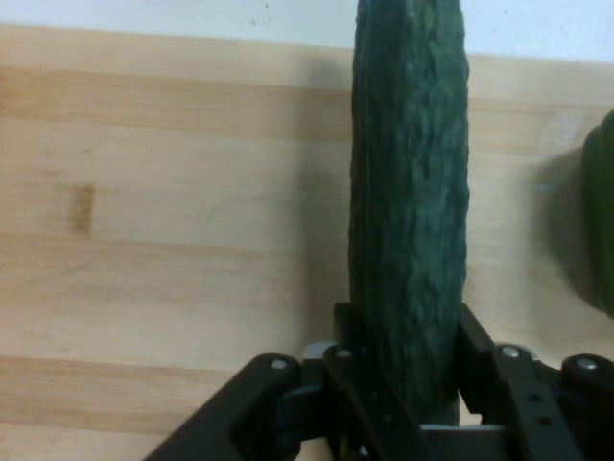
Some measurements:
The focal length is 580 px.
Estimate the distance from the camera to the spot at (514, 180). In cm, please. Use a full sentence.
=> Judging by eye, the spot at (514, 180) is 24.3 centimeters from the camera.
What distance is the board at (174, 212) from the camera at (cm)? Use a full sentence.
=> The distance between the lens and the board at (174, 212) is 23.8 centimeters.
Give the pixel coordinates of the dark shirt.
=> This image doesn't seem to have a dark shirt in it.
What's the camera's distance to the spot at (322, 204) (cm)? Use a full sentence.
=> Looking through the camera, the spot at (322, 204) is about 24.0 centimeters away.
